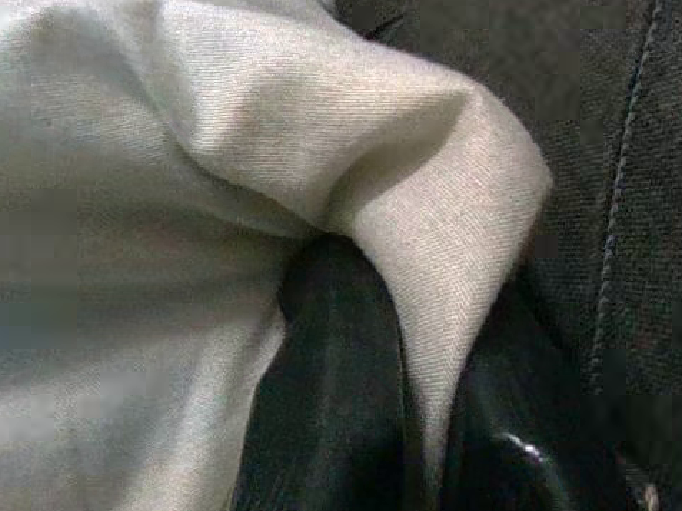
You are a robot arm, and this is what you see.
The straight-line distance between the surface at (182, 441) and the surface at (531, 205) is 53 mm.
In this image, the depth of the surface at (182, 441) is roughly 78 mm.
Seen from the camera, the surface at (190, 312) lies further off than the surface at (531, 205) by about 22 mm.
Along the camera's viewing axis, the surface at (289, 59) is 65 mm out.
Between the surface at (574, 278) and the surface at (492, 163), the greater distance from the camera belongs to the surface at (574, 278).
By my estimate, the surface at (366, 205) is 71 mm from the camera.
The actual distance between the surface at (289, 59) and the surface at (366, 205) is close to 19 mm.
